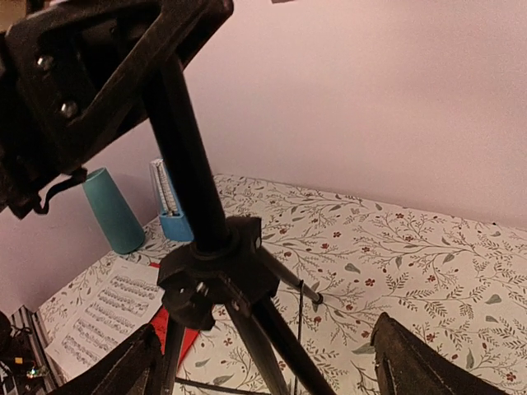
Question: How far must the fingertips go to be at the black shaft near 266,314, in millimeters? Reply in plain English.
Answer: From the end effector fingertips to the black shaft near 266,314 it is 37mm.

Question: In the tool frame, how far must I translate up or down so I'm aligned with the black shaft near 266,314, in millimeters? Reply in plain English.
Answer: In the end effector's frame, the vertical correction needed to align with the black shaft near 266,314 is 21mm down.

